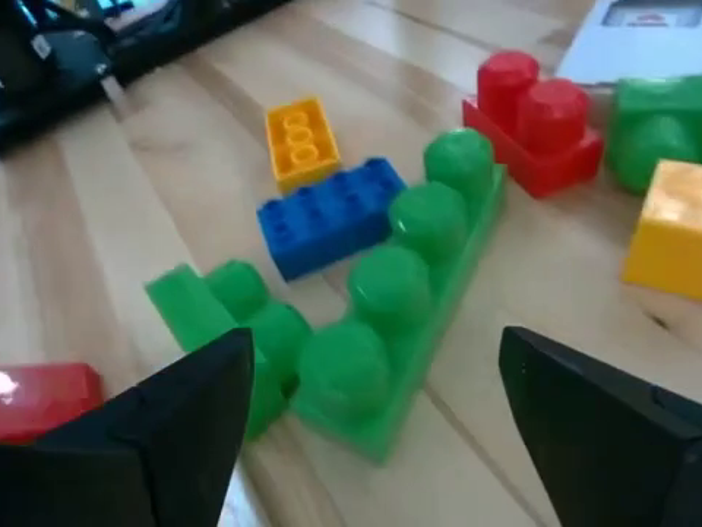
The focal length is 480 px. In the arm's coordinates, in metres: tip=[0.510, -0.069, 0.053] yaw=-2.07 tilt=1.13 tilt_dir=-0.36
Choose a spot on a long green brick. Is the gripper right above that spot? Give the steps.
Long green brick: pixel (404, 314)
Where the gripper would land: (426, 448)
Gap right in the image ≈ 0.002 m
Gap up in the image ≈ 0.032 m
Image right, in the arm's axes = (cos(yaw), sin(yaw)) = (cos(-2.07), sin(-2.07)) = (-0.479, -0.878)
Image up, in the arm's axes = (-sin(yaw), cos(yaw)) = (0.878, -0.479)
Move = gap right × image right + gap up × image up = 0.002 × (-0.479, -0.878) + 0.032 × (0.878, -0.479) = (0.027, -0.017) m
Target = tip + move = (0.510, -0.069) + (0.027, -0.017) = (0.537, -0.086) m
Distance to move = √(0.027² + (-0.017)²) = 0.032 m
Lined up (within 0.02 m)? 0.032 ≥ 0.02, so no
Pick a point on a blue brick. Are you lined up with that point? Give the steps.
Blue brick: pixel (326, 218)
Where the gripper would land: (426, 448)
Gap right in the image ≈ -0.026 m
Gap up in the image ≈ 0.087 m
Image right, in the arm's axes = (cos(yaw), sin(yaw)) = (cos(-2.07), sin(-2.07)) = (-0.479, -0.878)
Image up, in the arm's axes = (-sin(yaw), cos(yaw)) = (0.878, -0.479)
Move = gap right × image right + gap up × image up = -0.026 × (-0.479, -0.878) + 0.087 × (0.878, -0.479) = (0.089, -0.019) m
Target = tip + move = (0.510, -0.069) + (0.089, -0.019) = (0.599, -0.088) m
Distance to move = √(0.089² + (-0.019)²) = 0.091 m
Lined up (within 0.02 m)? 0.091 ≥ 0.02, so no
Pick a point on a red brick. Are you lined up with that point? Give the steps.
Red brick: pixel (536, 111)
Where the gripper would land: (426, 448)
Gap right in the image ≈ 0.065 m
Gap up in the image ≈ 0.115 m
Image right, in the arm's axes = (cos(yaw), sin(yaw)) = (cos(-2.07), sin(-2.07)) = (-0.479, -0.878)
Image up, in the arm's axes = (-sin(yaw), cos(yaw)) = (0.878, -0.479)
Move = gap right × image right + gap up × image up = 0.065 × (-0.479, -0.878) + 0.115 × (0.878, -0.479) = (0.070, -0.112) m
Target = tip + move = (0.510, -0.069) + (0.070, -0.112) = (0.580, -0.181) m
Distance to move = √(0.070² + (-0.112)²) = 0.132 m
Lined up (within 0.02 m)? 0.132 ≥ 0.02, so no
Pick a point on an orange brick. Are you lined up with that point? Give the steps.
Orange brick: pixel (302, 141)
Where the gripper would land: (426, 448)
Gap right in the image ≈ -0.039 m
Gap up in the image ≈ 0.147 m
Image right, in the arm's axes = (cos(yaw), sin(yaw)) = (cos(-2.07), sin(-2.07)) = (-0.479, -0.878)
Image up, in the arm's axes = (-sin(yaw), cos(yaw)) = (0.878, -0.479)
Move = gap right × image right + gap up × image up = -0.039 × (-0.479, -0.878) + 0.147 × (0.878, -0.479) = (0.148, -0.036) m
Target = tip + move = (0.510, -0.069) + (0.148, -0.036) = (0.658, -0.105) m
Distance to move = √(0.148² + (-0.036)²) = 0.152 m
Lined up (within 0.02 m)? 0.152 ≥ 0.02, so no
